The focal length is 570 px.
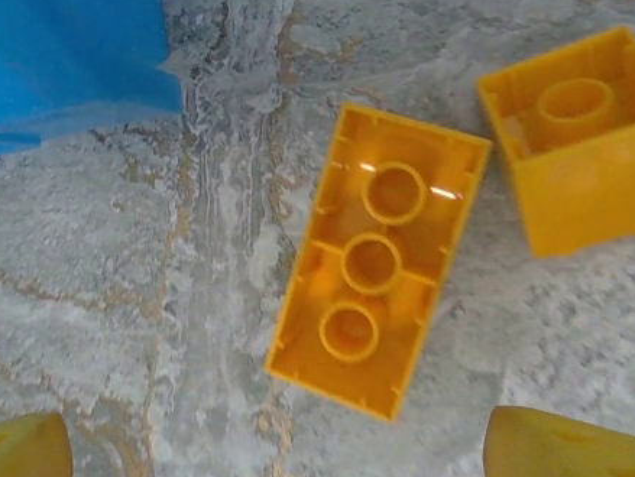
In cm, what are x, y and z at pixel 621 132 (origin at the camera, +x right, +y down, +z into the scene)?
(5.3, -1.9, 10.3)

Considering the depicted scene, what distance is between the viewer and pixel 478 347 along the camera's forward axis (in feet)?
0.469

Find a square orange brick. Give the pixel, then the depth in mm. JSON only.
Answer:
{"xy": [589, 138], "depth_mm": 114}

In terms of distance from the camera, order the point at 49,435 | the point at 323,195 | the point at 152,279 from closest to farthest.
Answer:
the point at 49,435
the point at 323,195
the point at 152,279

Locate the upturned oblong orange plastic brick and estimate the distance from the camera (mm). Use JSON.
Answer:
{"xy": [375, 260], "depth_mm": 131}

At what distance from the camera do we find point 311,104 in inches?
5.72

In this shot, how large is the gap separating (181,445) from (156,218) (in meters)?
0.067

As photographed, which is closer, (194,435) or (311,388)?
(311,388)

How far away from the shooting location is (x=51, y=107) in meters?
0.099

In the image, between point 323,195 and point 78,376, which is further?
point 78,376

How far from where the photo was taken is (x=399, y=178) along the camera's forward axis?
0.415 feet

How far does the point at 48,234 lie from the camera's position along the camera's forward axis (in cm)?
16.8

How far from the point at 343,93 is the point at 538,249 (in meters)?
0.060

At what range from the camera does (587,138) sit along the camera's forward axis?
114 mm

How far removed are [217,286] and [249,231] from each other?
0.060ft

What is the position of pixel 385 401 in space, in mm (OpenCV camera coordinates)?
(15, 36, 127)

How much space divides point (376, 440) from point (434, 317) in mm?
37

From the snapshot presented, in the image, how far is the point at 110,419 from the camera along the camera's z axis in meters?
0.169

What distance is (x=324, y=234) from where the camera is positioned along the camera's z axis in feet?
0.430
